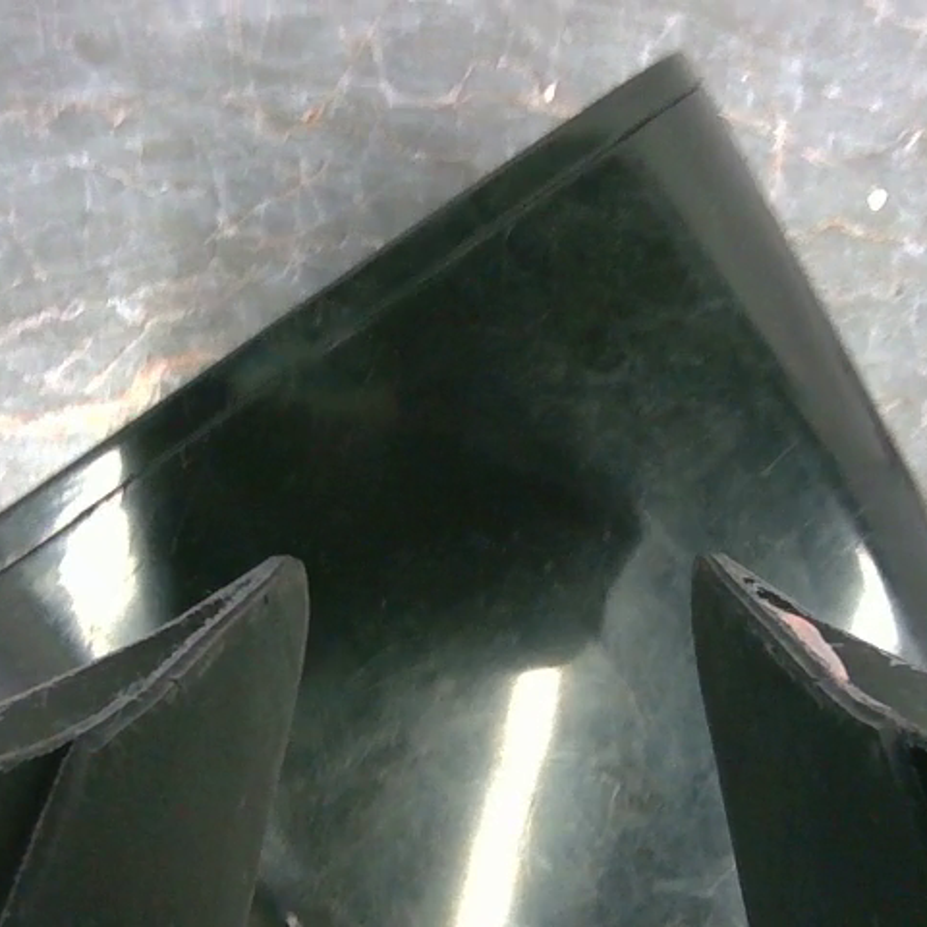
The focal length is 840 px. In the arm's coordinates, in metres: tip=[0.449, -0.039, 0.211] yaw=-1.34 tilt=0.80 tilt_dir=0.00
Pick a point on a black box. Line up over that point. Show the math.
Black box: at (447, 443)
Where the gripper would land: (482, 558)
Gap right in the picture ≈ -0.006 m
Gap up in the picture ≈ 0.022 m
Picture right, in the arm's axes = (cos(yaw), sin(yaw)) = (cos(-1.34), sin(-1.34)) = (0.229, -0.973)
Picture up, in the arm's axes = (-sin(yaw), cos(yaw)) = (0.973, 0.229)
Move = gap right × picture right + gap up × picture up = -0.006 × (0.229, -0.973) + 0.022 × (0.973, 0.229) = (0.020, 0.011) m
New position = tip + move = (0.449, -0.039) + (0.020, 0.011) = (0.469, -0.028) m
Length of the move = √(0.020² + 0.011²) = 0.023 m
Lined up before moving (within 0.02 m)? 0.023 ≥ 0.02, so no
